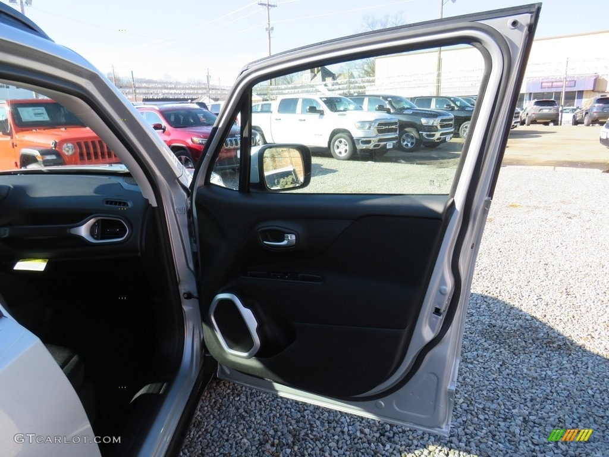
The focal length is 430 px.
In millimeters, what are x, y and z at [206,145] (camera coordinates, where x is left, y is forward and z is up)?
(463, 2043, 390)

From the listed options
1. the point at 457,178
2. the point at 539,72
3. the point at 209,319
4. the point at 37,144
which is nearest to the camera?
the point at 457,178

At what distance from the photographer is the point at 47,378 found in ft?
3.83

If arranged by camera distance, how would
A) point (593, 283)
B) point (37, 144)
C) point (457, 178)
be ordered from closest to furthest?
point (457, 178)
point (593, 283)
point (37, 144)

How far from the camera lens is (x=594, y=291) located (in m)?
4.02

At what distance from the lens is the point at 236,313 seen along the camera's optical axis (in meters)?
1.91

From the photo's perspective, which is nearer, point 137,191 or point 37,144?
point 137,191

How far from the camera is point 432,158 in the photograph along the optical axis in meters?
1.68

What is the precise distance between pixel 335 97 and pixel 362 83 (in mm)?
136

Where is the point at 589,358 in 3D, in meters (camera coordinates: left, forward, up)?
(-1.98, 3.02, -0.90)

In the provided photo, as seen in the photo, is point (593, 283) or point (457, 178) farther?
point (593, 283)

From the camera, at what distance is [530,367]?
2.92 m

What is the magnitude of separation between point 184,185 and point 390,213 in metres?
1.01

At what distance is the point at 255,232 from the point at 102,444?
1009mm

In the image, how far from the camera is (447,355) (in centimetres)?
164

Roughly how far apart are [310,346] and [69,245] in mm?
1432

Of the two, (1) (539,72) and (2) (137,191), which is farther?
(1) (539,72)

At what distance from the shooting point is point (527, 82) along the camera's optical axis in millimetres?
38562

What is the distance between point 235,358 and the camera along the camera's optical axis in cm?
192

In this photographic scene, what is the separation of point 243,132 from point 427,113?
2.64 feet

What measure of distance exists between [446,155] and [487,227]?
15.9 feet

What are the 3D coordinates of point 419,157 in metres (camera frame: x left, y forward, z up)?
(-0.45, 1.71, 0.28)

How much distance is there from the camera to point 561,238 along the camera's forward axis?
546 cm
